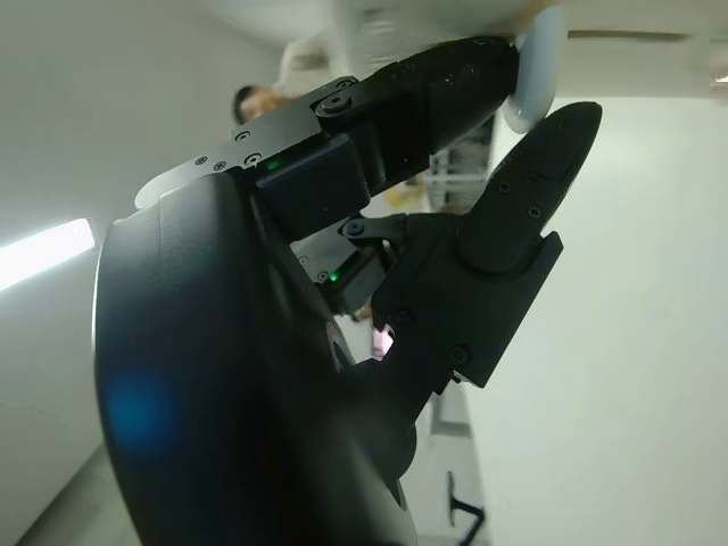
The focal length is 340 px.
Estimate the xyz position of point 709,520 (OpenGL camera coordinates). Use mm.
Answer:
(155, -112, -136)

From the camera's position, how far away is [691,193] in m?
0.15

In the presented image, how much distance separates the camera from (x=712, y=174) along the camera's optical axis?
0.14m

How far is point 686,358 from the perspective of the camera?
0.16m

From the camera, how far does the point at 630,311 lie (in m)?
0.20

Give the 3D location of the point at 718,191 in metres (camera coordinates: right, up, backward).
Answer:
(0.155, 0.031, -0.139)

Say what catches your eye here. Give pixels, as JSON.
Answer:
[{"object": "lever", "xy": [535, 68]}]

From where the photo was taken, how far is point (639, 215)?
0.19 metres

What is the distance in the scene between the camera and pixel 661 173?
0.564 feet

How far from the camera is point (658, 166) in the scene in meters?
0.17

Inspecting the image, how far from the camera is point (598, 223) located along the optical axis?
23.1 centimetres
